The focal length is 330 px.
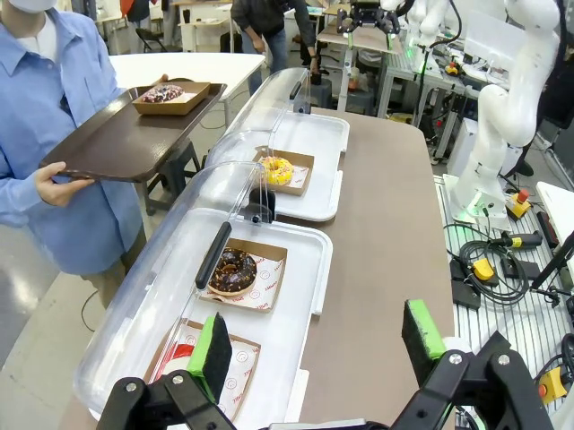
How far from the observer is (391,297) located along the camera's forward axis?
60.8 centimetres

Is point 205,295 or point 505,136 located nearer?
point 205,295

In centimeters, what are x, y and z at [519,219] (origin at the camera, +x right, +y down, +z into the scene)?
(108.8, -1.4, 119.7)

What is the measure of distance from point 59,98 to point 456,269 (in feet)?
3.616

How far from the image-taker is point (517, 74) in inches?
29.66

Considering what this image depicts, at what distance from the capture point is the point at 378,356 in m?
0.509

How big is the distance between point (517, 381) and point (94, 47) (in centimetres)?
77.2

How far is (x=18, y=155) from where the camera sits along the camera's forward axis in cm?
43.3

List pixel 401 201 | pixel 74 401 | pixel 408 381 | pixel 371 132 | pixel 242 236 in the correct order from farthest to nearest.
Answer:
pixel 371 132
pixel 401 201
pixel 242 236
pixel 408 381
pixel 74 401

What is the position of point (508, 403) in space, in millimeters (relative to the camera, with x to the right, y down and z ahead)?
(74, 59, 75)

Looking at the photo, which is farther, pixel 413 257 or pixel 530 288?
pixel 530 288

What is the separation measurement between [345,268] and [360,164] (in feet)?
1.410

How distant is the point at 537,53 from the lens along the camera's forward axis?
0.669 metres

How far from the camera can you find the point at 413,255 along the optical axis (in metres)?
0.706

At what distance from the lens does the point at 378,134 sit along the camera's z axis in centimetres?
113.9

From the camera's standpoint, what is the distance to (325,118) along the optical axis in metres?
1.119

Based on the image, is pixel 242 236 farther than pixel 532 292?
No

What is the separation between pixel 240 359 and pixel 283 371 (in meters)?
0.069

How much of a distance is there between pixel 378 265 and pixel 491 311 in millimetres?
464

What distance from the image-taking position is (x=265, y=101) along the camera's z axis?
0.851 m

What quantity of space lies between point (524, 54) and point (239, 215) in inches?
39.63

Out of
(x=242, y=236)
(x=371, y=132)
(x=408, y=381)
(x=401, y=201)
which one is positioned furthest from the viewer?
(x=371, y=132)

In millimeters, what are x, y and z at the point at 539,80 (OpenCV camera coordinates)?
(821, -449, 718)
